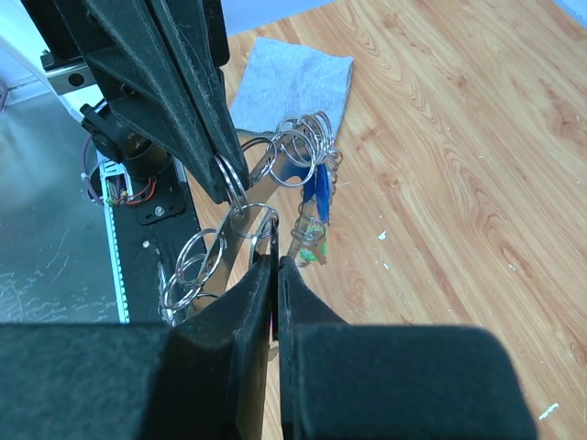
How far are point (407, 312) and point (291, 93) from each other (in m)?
0.37

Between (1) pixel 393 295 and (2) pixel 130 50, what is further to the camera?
(1) pixel 393 295

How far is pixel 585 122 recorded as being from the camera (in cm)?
51.9

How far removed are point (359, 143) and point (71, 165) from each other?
1.524 feet

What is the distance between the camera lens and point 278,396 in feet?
1.31

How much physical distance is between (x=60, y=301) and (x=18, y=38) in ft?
1.04

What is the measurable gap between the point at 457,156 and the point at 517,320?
0.768 ft

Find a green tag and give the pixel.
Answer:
[311,256]

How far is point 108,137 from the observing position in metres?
0.42

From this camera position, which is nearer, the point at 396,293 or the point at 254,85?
the point at 396,293

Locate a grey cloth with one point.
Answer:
(294, 85)

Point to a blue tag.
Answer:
(318, 188)

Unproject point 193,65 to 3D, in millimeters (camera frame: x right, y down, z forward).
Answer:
(-30, -47, 110)

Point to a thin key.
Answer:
[274,240]

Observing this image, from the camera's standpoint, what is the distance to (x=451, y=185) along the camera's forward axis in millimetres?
495

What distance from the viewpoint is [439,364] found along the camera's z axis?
3.1 cm

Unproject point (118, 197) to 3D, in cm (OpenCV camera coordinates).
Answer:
(-26.1, -3.1, 53.8)

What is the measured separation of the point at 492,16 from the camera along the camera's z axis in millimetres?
634

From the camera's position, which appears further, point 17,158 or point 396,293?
point 17,158

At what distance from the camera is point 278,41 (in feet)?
2.02

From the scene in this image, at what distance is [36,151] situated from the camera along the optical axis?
598mm
